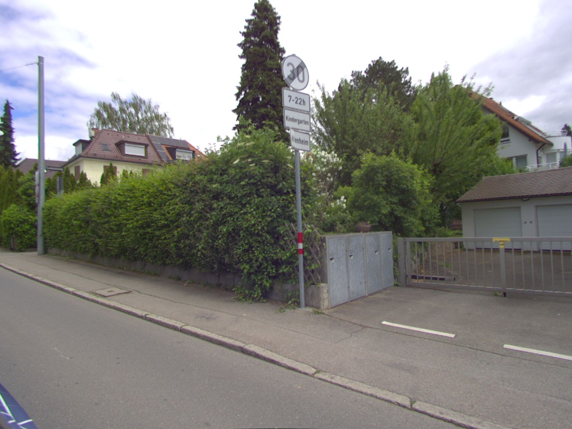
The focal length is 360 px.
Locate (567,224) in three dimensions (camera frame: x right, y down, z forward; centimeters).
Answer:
(1220, 41, 1567)

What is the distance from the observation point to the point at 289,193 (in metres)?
7.05

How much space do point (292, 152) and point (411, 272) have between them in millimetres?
3785

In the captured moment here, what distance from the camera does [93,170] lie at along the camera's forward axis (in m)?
34.3

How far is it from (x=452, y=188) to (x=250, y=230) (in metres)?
10.7

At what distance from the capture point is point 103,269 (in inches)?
441

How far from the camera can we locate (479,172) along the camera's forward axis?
13.7 meters

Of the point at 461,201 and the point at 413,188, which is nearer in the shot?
the point at 413,188

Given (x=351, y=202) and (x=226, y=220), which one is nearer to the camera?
(x=226, y=220)

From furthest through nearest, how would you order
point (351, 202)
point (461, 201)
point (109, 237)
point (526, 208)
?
point (461, 201), point (526, 208), point (109, 237), point (351, 202)

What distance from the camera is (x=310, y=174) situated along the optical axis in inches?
282

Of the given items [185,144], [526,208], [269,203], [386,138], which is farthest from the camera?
[185,144]

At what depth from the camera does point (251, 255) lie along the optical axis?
6.62m

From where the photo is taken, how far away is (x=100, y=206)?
11.4m

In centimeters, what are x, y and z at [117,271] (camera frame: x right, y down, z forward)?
(-504, 166, 1058)

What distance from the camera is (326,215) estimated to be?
8822mm

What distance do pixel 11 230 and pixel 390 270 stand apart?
2100cm

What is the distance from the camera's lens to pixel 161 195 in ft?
29.5

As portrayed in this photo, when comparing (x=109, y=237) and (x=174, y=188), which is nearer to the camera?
(x=174, y=188)

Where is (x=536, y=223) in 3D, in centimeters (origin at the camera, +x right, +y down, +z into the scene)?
(1136, 42, 1641)

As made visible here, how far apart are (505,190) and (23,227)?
83.2ft

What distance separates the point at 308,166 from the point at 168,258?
4.30m

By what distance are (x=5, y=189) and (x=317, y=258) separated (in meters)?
25.5
